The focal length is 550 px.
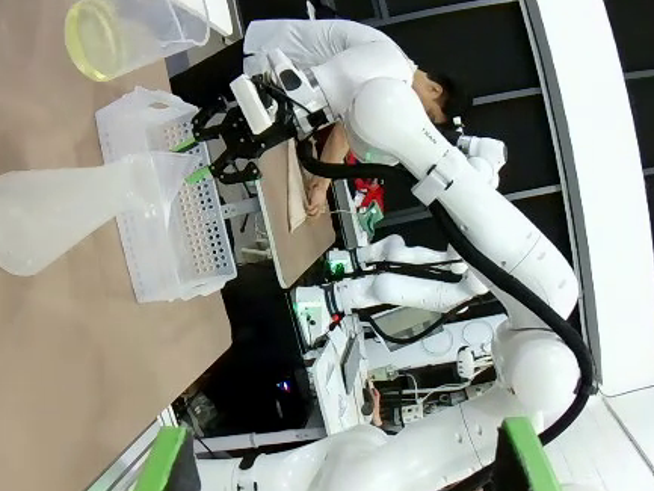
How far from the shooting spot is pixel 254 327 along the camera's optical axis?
6.676 feet

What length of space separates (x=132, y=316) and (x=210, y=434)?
6.122ft

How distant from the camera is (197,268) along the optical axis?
90.5 cm

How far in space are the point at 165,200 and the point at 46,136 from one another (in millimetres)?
223

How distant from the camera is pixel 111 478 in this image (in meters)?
0.554

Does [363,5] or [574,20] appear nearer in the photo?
[574,20]

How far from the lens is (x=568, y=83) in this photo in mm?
4250

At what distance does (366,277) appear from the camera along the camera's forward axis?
1.972 metres

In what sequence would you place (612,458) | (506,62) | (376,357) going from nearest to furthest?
(376,357)
(612,458)
(506,62)

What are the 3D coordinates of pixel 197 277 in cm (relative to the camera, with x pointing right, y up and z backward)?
(-21.8, -5.1, -89.9)

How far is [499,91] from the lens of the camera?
15.367 ft

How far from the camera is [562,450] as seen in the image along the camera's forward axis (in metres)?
3.667

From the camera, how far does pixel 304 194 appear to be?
2306 mm

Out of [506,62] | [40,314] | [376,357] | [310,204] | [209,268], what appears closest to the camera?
[40,314]

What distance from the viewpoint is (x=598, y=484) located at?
3.154 metres

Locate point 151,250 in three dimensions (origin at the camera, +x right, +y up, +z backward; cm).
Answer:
(-22.7, -0.4, -68.5)

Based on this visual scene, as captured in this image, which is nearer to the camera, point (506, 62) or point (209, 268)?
point (209, 268)

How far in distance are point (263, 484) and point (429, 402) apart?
419.3cm

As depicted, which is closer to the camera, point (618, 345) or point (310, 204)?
point (310, 204)

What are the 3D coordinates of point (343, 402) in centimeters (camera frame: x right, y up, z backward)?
(6.5, -63.7, -215.6)

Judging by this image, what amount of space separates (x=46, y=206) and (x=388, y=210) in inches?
176.22

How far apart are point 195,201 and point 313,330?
46.33 inches

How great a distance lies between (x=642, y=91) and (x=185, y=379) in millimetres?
4752
